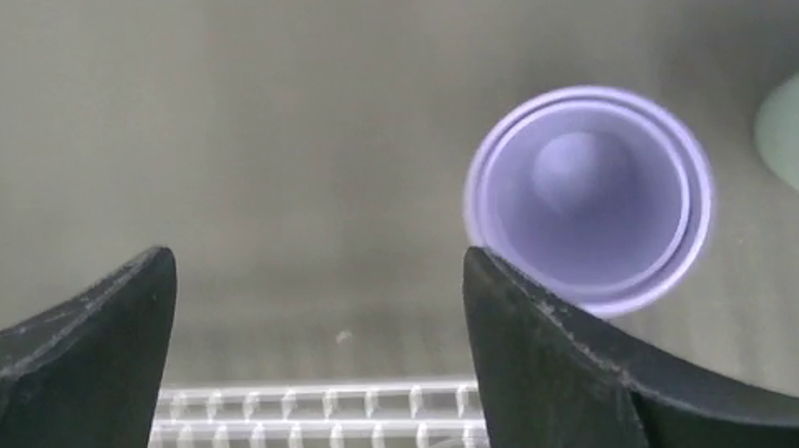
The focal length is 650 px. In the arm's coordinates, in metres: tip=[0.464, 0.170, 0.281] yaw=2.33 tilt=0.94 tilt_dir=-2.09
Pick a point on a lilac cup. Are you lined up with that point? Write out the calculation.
Lilac cup: pixel (587, 196)
Where the gripper would land if lowered vertically: (482, 209)
Gap right in the picture ≈ 0.059 m
Gap up in the picture ≈ 0.009 m
Picture right, in the arm's axes = (cos(yaw), sin(yaw)) = (cos(2.33), sin(2.33)) = (-0.688, 0.725)
Picture up, in the arm's axes = (-sin(yaw), cos(yaw)) = (-0.725, -0.688)
Move = gap right * picture right + gap up * picture up = 0.059 * (-0.688, 0.725) + 0.009 * (-0.725, -0.688) = (-0.047, 0.037) m
Target = tip + move = (0.464, 0.170) + (-0.047, 0.037) = (0.417, 0.207) m
Length of the move = sqrt((-0.047)^2 + 0.037^2) = 0.060 m
Lined up (within 0.02 m)? 0.060 >= 0.02, so no
